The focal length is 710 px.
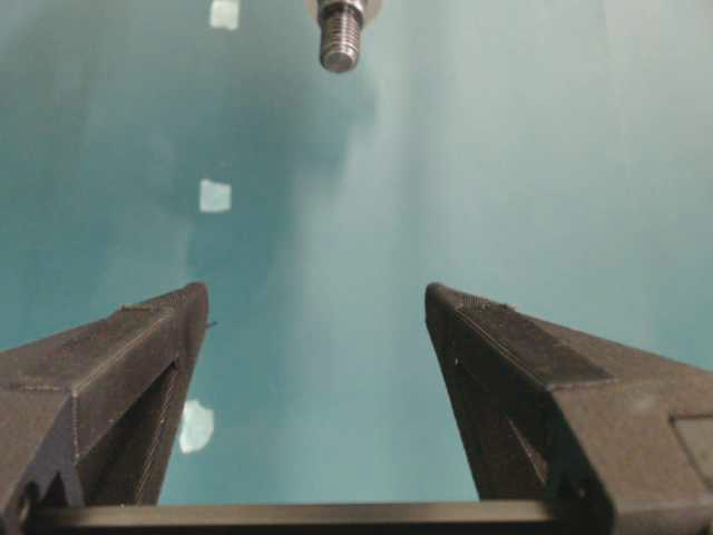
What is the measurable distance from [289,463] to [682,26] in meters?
0.285

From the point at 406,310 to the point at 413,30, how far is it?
0.435 ft

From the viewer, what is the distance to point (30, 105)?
28.5 centimetres

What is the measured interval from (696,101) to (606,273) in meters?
0.106

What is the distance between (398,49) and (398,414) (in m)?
0.163

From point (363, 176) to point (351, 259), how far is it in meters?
0.038

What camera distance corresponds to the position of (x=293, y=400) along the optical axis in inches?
10.49

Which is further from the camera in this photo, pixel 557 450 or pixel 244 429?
pixel 244 429

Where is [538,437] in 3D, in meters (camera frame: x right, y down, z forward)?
(0.024, 0.022, 0.089)

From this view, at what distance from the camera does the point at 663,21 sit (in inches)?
13.79

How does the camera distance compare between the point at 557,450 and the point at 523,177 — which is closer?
the point at 557,450

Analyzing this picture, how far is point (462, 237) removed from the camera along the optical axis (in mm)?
300

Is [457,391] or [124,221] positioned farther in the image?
[124,221]

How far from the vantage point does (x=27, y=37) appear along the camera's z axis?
29.3cm

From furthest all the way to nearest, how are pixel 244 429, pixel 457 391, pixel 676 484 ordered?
pixel 244 429
pixel 457 391
pixel 676 484

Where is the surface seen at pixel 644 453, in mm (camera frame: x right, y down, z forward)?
(31, 20, 74)

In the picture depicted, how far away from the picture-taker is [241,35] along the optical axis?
307 millimetres

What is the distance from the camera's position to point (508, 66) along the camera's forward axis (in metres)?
0.327

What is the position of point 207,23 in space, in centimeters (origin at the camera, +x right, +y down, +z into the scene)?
(-5.8, -10.3, 30.5)

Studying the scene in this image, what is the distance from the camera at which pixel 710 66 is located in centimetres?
34.8

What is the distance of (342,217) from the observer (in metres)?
0.294

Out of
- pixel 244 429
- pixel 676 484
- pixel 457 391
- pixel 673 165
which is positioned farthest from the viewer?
pixel 673 165

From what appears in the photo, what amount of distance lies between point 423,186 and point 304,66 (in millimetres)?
75
